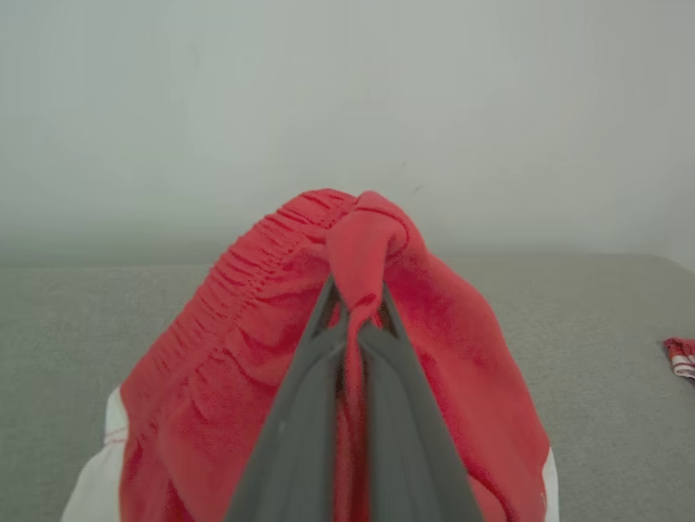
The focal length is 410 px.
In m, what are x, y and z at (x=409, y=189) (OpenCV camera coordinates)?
(0.076, -0.089, 0.498)

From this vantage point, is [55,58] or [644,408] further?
[644,408]

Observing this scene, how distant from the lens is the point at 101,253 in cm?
44.9

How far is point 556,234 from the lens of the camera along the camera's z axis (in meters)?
0.653

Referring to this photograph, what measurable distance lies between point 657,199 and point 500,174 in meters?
0.341

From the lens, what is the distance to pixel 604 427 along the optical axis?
1.087 ft

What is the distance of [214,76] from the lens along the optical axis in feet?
1.102

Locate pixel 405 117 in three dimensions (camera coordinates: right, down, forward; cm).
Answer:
(6.1, -15.1, 41.6)

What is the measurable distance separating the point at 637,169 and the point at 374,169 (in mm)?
415

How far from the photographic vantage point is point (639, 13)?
0.391 metres

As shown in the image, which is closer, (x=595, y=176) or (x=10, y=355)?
(x=10, y=355)

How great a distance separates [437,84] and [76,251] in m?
0.425

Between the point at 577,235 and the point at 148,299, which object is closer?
the point at 148,299

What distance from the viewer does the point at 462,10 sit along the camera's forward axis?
13.63 inches

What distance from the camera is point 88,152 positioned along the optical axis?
1.176ft

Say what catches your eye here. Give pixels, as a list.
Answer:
- bunched red cloth (361, 239)

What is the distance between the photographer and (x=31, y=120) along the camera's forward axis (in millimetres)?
325

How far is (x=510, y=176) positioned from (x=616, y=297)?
0.192 m
